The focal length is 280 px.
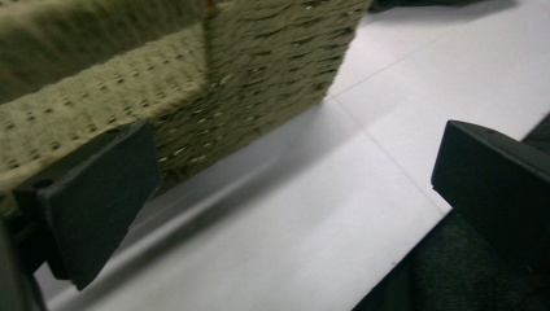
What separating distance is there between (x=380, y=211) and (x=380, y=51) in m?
0.14

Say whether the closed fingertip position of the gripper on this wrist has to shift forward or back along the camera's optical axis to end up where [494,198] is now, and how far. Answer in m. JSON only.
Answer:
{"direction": "back", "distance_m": 0.038}

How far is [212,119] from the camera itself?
13.6cm

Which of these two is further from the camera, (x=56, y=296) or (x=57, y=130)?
(x=57, y=130)

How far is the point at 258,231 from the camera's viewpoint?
15.5cm

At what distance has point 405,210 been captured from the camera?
0.572 feet

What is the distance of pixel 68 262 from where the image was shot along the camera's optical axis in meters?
0.06

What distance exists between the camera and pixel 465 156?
0.253 feet

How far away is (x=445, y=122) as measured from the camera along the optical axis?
0.702 feet

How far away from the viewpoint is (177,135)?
0.422ft

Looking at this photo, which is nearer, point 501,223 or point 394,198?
point 501,223

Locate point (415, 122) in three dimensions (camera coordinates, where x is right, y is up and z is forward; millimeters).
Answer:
(105, 25, 209)

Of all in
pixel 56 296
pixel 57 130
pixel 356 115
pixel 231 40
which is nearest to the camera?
pixel 231 40

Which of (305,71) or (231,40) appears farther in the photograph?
(305,71)

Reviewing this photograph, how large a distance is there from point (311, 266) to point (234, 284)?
0.137ft

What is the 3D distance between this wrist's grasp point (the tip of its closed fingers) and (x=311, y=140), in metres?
0.08

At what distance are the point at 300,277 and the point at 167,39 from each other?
0.598 ft

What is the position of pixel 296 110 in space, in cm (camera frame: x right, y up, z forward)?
(1.4, 3.0, 18.7)

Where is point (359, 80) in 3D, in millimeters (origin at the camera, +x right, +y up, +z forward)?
(66, 59, 220)

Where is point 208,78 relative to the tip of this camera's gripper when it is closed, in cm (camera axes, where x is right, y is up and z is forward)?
(-3.1, 2.5, 0.1)

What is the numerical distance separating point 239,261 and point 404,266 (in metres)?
0.09

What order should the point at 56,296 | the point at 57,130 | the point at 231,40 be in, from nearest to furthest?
1. the point at 231,40
2. the point at 56,296
3. the point at 57,130

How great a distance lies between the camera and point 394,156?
0.19 metres

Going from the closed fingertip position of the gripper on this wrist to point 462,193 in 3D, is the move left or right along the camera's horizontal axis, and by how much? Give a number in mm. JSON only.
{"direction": "right", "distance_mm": 48}

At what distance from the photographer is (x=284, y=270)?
0.482ft

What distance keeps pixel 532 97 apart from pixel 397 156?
158 millimetres

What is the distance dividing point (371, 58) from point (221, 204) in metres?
0.17
